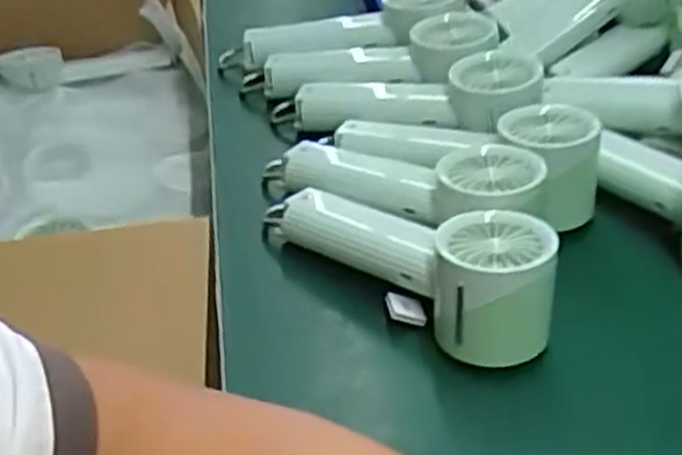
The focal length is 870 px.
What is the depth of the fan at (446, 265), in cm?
49.1
